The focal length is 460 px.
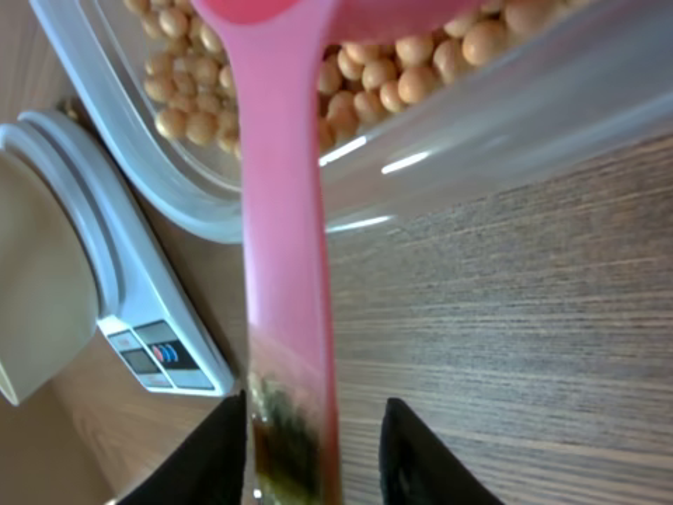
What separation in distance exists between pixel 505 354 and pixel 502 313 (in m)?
0.015

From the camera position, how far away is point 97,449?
84.8 cm

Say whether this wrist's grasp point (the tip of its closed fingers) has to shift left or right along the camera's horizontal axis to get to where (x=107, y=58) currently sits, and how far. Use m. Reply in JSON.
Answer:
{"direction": "left", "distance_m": 0.046}

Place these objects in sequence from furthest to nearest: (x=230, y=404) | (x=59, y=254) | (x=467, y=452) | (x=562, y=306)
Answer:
(x=59, y=254)
(x=467, y=452)
(x=562, y=306)
(x=230, y=404)

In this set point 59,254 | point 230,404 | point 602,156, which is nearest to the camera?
point 230,404

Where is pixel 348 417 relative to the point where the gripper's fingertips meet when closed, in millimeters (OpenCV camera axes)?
(10, 46, 127)

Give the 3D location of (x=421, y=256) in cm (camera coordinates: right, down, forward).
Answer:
(2.8, 0.1, 15.2)

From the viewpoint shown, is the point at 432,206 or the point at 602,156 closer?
the point at 602,156

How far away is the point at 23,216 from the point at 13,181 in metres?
0.023

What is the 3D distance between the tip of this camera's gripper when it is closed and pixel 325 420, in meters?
0.031

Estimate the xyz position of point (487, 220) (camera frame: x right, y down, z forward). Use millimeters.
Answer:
(43, -9, 131)

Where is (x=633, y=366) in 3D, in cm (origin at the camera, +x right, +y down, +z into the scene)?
(7.8, 3.0, 12.2)

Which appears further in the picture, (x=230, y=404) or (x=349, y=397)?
(x=349, y=397)

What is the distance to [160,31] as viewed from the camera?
0.097 m

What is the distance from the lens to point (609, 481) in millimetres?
142

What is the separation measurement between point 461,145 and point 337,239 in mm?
124

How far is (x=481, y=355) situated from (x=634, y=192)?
7.0 centimetres

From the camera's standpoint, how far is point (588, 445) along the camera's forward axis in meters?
0.141

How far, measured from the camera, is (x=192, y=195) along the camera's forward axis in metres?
0.091

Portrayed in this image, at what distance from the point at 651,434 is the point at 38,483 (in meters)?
1.117

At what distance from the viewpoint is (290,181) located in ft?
0.198

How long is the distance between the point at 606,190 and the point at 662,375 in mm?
51

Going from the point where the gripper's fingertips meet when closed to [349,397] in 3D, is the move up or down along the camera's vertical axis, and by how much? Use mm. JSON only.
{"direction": "down", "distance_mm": 33}

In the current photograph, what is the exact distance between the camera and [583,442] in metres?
0.141

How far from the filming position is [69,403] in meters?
0.847

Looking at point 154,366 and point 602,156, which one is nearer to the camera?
point 602,156

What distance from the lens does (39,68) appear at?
0.948ft
